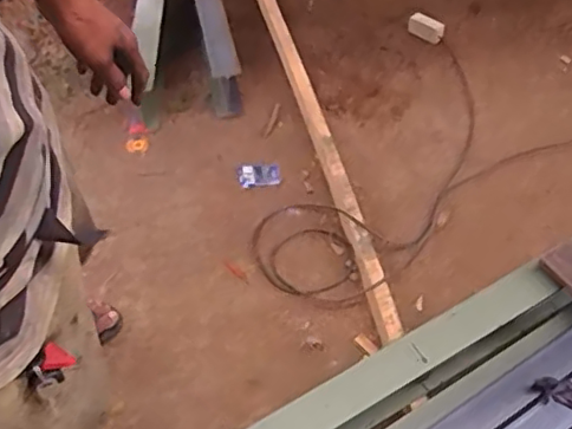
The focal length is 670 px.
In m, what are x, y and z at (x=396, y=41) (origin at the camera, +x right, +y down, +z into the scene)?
(0.343, -0.536, 2.096)

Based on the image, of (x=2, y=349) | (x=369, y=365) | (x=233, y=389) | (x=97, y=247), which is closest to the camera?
(x=2, y=349)

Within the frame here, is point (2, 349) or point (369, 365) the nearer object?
point (2, 349)

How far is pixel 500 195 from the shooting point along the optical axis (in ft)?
5.319

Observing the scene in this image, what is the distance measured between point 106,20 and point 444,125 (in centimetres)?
133.3

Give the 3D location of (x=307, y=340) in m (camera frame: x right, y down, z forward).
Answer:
(0.046, 0.269, 1.436)

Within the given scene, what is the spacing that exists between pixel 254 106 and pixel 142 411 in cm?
91.1

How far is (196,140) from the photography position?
72.03 inches

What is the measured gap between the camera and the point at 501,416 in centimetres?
111.3

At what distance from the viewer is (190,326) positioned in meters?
1.444

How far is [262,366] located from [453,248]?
0.589 m

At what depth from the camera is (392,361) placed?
4.034ft

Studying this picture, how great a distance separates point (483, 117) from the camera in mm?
2044

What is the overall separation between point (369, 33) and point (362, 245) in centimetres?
88.5

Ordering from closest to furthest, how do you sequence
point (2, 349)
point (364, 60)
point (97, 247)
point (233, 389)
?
point (2, 349), point (233, 389), point (97, 247), point (364, 60)

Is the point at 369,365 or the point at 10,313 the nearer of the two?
the point at 10,313

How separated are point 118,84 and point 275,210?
3.221ft

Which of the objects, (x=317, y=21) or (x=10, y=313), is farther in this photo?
(x=317, y=21)

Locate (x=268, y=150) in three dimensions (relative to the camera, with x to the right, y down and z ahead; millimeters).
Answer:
(-46, -172, 1808)

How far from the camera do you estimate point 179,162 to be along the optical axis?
176.1 cm

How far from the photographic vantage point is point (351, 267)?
1.571m

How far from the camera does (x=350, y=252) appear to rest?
1.597 m

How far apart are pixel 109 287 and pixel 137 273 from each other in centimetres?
7.0
